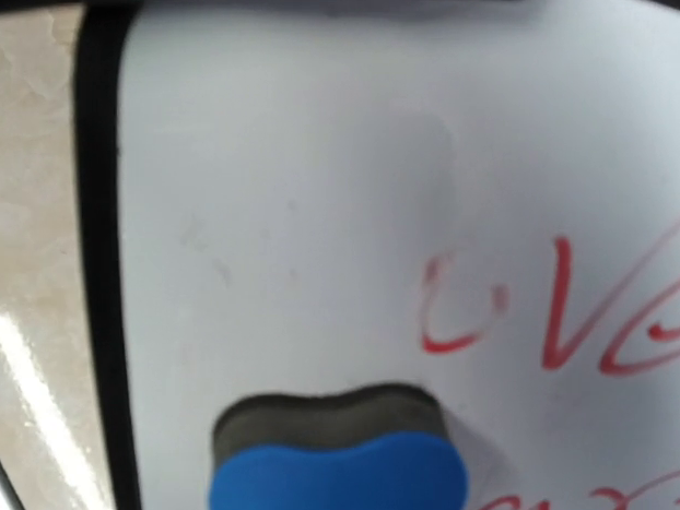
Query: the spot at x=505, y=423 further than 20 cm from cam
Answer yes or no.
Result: No.
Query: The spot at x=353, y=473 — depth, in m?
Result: Approximately 0.072 m.
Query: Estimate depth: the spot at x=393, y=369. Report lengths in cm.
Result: Approximately 8.6 cm.
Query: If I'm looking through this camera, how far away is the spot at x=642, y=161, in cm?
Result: Approximately 7.0 cm.
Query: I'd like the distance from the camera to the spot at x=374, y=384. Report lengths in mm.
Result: Approximately 87 mm.
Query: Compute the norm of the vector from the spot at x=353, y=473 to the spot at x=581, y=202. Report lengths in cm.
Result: Approximately 4.8 cm.
